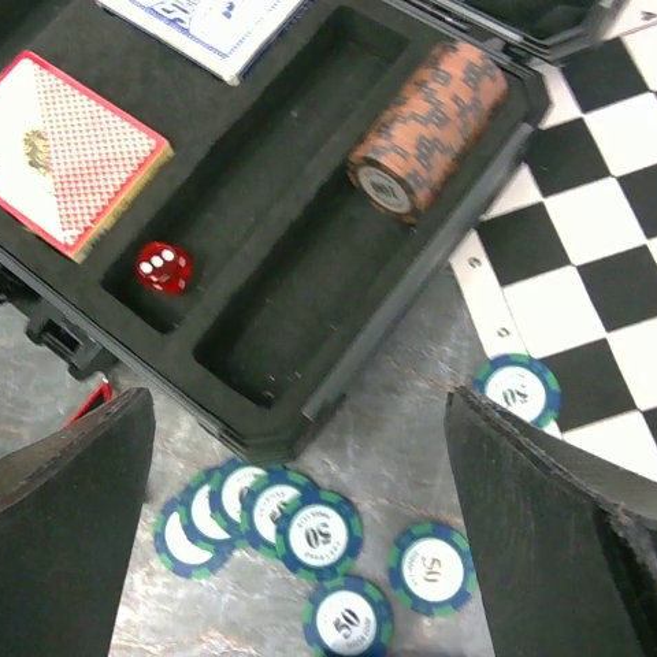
Query: Say whether the case near (x=275, y=329) is less than 0.21 m from the pincer tips. Format: JSON
Result: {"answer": true}
